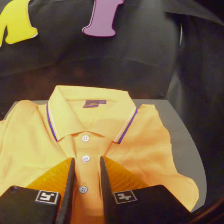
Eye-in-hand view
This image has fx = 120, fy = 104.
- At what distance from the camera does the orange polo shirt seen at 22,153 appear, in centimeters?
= 10.7
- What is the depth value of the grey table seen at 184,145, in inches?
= 6.7
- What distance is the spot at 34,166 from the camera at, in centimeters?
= 10.0
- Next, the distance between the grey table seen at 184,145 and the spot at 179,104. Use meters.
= 0.424
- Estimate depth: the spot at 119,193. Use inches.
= 2.4
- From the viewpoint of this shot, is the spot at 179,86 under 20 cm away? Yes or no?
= No
